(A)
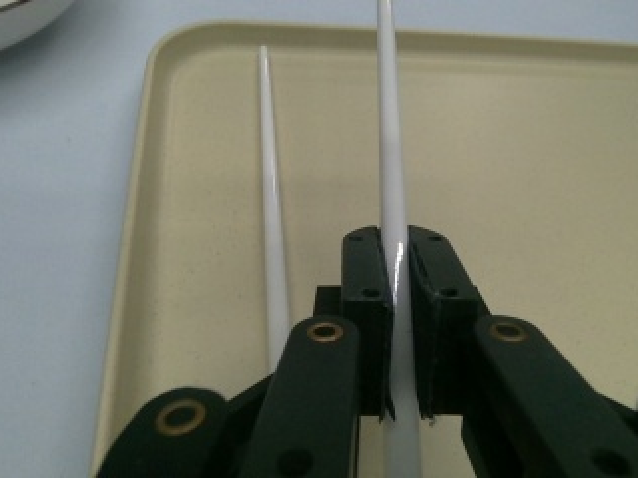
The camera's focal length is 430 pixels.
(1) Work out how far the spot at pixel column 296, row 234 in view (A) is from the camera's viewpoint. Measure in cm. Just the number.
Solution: 14.6
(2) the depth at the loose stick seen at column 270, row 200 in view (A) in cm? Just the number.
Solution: 15.2
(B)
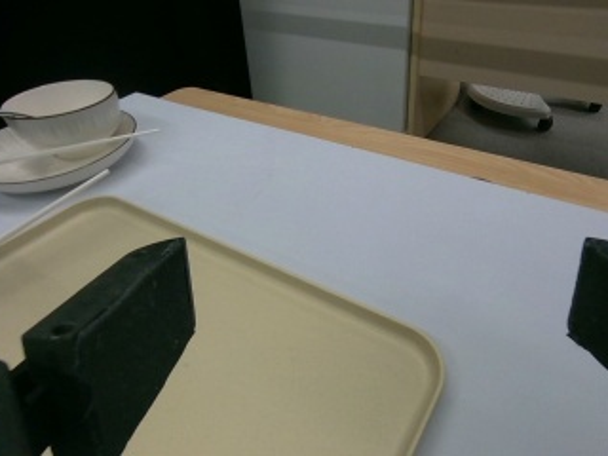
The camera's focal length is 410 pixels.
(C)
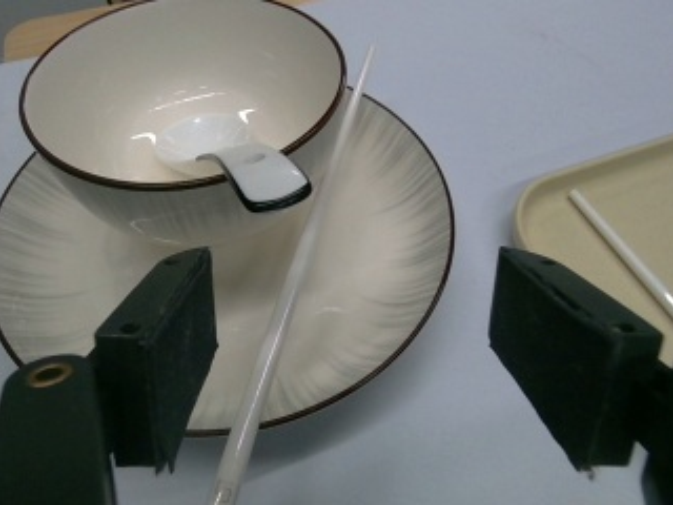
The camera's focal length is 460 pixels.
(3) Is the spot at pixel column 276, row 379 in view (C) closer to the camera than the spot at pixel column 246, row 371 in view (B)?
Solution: yes
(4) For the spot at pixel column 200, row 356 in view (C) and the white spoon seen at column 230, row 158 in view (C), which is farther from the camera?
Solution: white spoon seen at column 230, row 158 in view (C)
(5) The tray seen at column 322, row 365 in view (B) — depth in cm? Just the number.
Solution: 26.1
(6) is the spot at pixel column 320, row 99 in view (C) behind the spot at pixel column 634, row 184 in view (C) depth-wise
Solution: no
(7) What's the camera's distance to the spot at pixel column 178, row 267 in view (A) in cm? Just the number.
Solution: 13.4
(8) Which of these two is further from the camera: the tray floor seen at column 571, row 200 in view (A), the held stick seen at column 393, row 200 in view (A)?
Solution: tray floor
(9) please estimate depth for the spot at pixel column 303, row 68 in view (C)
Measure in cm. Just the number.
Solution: 19.1
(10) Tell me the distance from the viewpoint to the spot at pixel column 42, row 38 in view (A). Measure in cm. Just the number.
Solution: 19.6
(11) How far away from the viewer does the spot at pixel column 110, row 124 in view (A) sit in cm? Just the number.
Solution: 17.0
